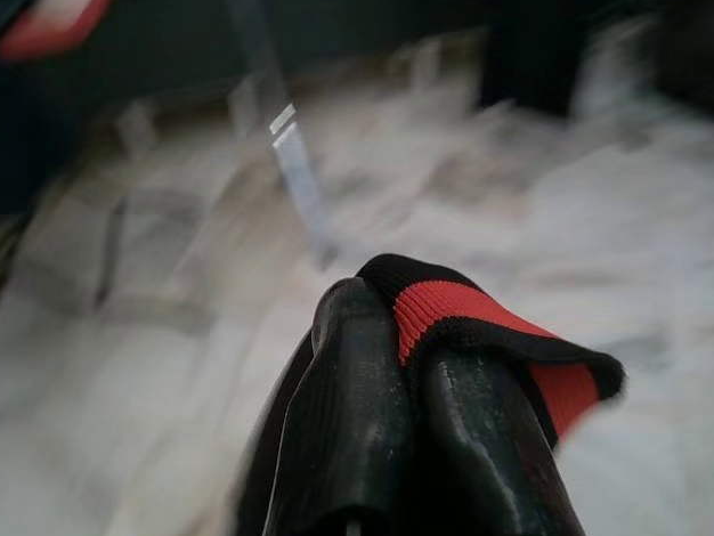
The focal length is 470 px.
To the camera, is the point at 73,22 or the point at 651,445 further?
the point at 651,445

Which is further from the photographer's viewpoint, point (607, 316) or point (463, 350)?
point (607, 316)

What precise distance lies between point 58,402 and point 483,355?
111.1 centimetres

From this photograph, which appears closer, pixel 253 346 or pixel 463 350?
pixel 463 350

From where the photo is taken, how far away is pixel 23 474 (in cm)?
85.8

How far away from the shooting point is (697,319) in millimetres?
959

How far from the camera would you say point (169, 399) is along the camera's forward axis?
93.0 cm

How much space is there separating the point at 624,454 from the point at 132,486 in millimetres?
899

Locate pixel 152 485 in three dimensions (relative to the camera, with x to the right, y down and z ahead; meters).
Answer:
(-0.371, 0.393, 0.834)

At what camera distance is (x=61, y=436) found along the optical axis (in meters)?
0.90

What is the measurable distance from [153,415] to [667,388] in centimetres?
100.3

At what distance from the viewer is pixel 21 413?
3.061 ft

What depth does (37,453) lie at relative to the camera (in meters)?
0.88

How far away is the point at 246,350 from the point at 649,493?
811mm

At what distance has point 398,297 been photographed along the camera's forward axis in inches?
3.06

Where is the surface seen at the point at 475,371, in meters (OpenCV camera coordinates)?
(0.016, 0.014, 0.061)

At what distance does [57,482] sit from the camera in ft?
2.78
